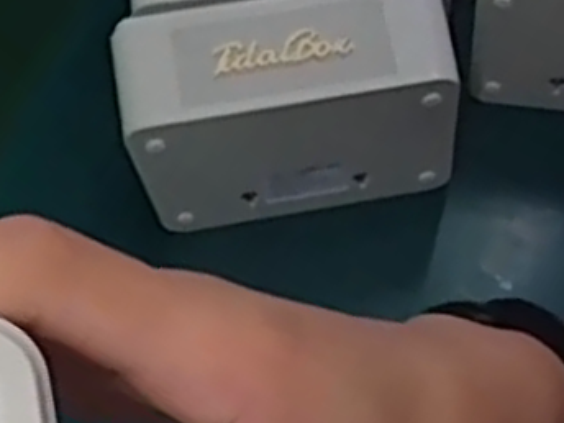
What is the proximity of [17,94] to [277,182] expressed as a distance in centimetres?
20.1

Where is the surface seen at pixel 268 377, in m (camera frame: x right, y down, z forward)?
(-0.002, 0.028, 0.186)

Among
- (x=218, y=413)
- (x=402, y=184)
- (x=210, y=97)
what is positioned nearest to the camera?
(x=218, y=413)

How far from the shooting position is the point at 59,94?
62.8cm

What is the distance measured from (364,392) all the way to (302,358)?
0.016 metres

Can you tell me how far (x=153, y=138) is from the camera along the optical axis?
448 mm

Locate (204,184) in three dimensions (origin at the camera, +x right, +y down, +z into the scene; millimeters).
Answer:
(-34, -12, 486)

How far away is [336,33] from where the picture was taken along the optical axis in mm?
449

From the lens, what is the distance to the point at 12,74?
2.047 feet

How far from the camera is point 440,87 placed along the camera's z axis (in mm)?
443

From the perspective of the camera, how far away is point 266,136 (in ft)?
1.513

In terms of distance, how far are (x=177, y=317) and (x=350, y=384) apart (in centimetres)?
3.7

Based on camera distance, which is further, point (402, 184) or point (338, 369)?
point (402, 184)

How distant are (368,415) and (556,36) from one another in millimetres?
325

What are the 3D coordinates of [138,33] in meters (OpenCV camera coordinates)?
(-0.058, -0.073, 0.460)

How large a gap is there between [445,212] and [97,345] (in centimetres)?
37.8

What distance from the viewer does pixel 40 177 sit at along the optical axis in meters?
0.652

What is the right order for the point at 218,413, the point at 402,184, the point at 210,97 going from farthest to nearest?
the point at 402,184, the point at 210,97, the point at 218,413

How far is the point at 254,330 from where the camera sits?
19.0 centimetres

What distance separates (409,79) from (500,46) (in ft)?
0.269

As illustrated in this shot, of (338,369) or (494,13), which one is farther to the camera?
(494,13)

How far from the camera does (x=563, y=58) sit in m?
0.500
